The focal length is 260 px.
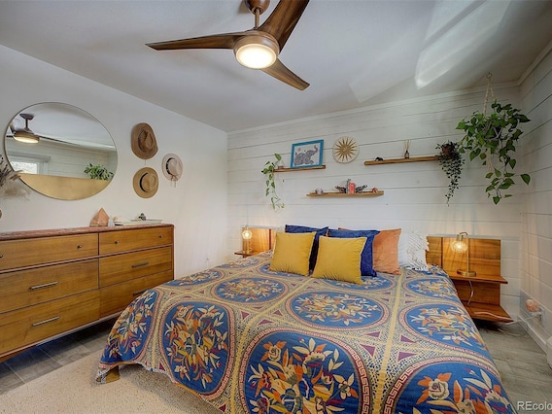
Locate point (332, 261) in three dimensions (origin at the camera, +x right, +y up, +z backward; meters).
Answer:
(0.50, -0.49, -2.29)

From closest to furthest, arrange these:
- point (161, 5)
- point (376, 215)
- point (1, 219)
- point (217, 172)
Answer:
point (161, 5), point (1, 219), point (376, 215), point (217, 172)

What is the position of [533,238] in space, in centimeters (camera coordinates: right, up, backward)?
(242, -30, -247)

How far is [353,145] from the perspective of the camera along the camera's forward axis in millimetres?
3450

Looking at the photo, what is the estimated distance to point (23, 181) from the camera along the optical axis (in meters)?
2.16

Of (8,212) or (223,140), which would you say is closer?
(8,212)

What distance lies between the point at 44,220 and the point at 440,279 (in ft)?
11.9

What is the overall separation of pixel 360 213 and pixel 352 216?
4.2 inches

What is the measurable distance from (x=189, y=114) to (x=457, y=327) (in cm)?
367

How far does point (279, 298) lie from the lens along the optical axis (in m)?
1.79

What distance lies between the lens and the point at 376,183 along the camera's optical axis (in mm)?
3314

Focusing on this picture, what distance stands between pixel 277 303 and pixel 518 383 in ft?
5.93

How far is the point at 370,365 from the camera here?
3.66ft

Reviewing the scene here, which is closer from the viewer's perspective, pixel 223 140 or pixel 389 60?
pixel 389 60

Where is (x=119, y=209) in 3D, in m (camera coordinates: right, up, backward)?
(-1.78, -0.03, -2.85)

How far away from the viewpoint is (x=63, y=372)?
192cm

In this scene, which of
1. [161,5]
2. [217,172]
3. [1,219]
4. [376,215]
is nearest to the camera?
[161,5]

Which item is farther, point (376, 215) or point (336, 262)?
point (376, 215)

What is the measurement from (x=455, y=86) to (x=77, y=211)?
13.6 ft

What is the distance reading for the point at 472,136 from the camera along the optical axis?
2712mm

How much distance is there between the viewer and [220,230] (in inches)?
170

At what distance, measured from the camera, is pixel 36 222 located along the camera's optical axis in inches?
88.2

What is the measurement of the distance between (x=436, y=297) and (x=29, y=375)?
3.06 metres
